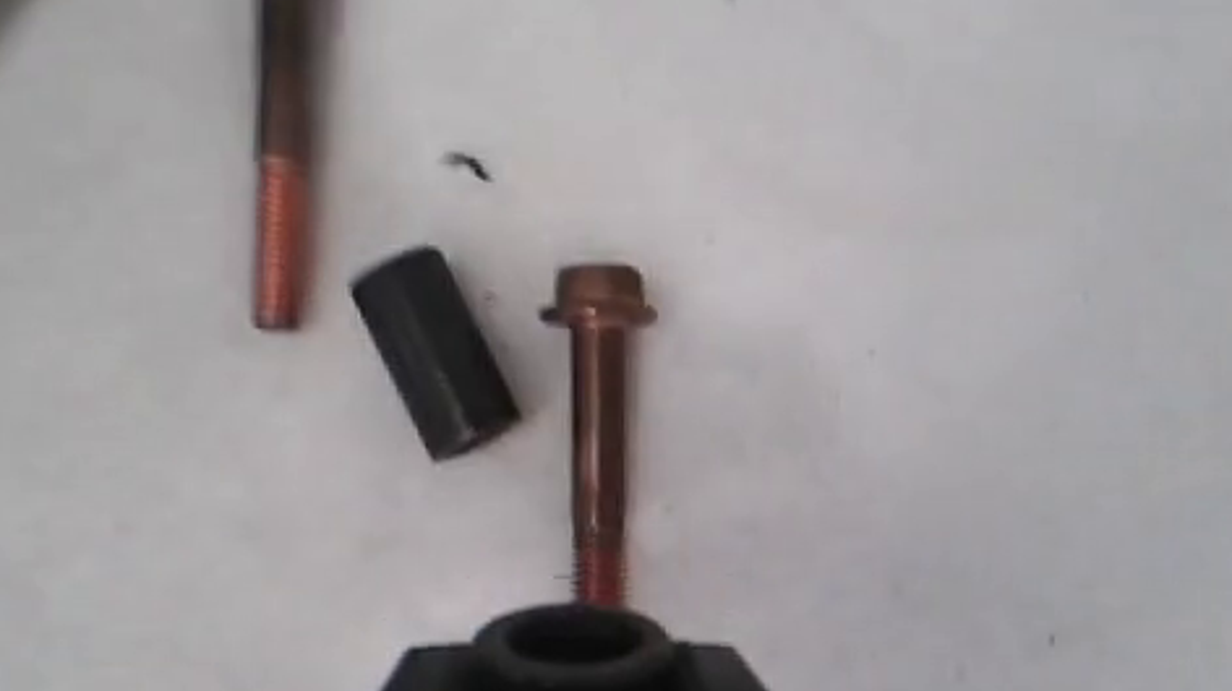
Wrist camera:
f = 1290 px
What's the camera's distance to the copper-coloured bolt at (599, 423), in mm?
210
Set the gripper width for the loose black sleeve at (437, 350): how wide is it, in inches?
0.7
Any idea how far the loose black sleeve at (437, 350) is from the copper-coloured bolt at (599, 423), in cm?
2.9
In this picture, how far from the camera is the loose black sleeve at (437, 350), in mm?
210
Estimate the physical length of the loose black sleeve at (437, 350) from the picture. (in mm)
34
